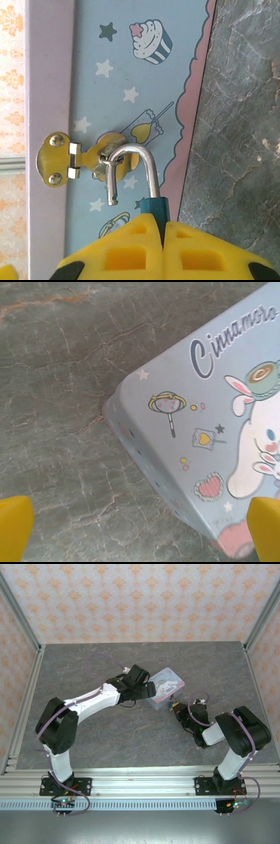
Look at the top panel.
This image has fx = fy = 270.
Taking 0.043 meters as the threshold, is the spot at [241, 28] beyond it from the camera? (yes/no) Yes
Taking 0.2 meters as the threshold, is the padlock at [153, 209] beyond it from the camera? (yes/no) No
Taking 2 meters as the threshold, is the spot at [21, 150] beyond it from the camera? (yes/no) No
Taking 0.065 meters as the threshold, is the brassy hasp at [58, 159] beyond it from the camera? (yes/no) Yes
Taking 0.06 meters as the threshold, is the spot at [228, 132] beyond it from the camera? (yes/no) Yes
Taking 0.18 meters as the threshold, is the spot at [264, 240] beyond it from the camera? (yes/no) No
